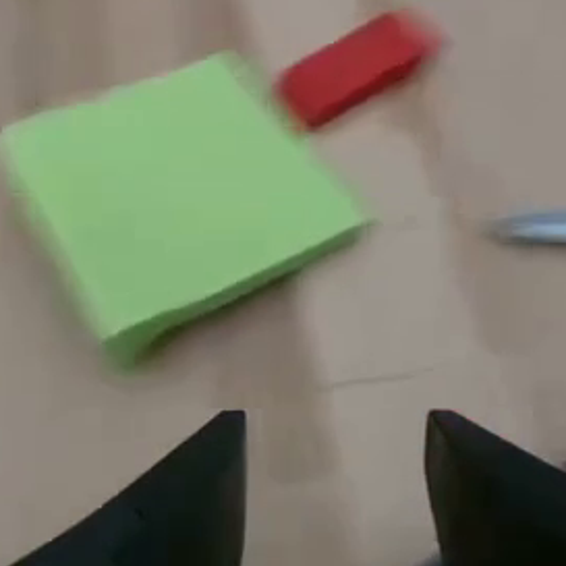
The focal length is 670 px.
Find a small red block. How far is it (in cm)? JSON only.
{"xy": [376, 57], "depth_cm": 20.2}
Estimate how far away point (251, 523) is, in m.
0.153
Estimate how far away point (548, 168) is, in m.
0.189
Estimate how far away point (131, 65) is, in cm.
21.5
